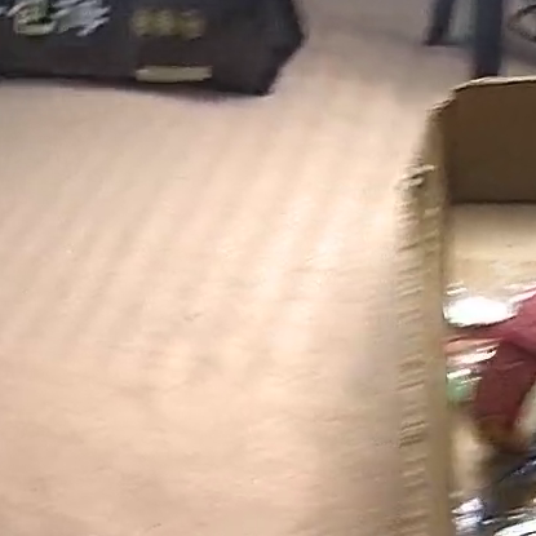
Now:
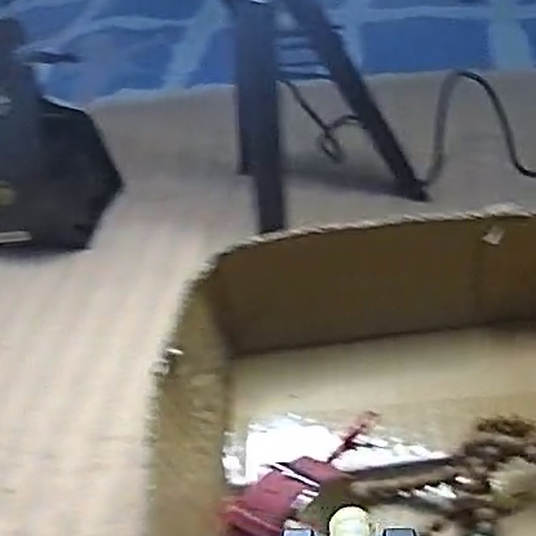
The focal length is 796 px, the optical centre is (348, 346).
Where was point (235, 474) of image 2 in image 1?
[453, 314]
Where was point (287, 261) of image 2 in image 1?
[521, 109]
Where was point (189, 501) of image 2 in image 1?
[432, 322]
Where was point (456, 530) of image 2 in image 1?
out of view
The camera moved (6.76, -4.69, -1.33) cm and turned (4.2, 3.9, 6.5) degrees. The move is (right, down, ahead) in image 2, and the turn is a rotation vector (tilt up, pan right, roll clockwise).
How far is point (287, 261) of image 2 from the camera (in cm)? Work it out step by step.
In image 1: (521, 109)
Lens distortion: too large to triangulate
Depth ≈ 34.5 cm
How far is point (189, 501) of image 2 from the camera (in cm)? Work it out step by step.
In image 1: (432, 322)
Lens distortion: small
With the camera's turn undone = (432, 322) rotated by (-4.2, -3.9, -6.5) degrees = (378, 374)
Shift in x = 378 - 189 = 189 px
Pixels from centre = 378 - 348 = 30 px
Depth = (focal length * move right - pixels from centre * move ahead) / shift = (796 * 6.76 - 30 * (-1.33)) / 189 = (5380.96 - (-39.9)) / 189 = 5420.86 / 189 = 28.7 cm
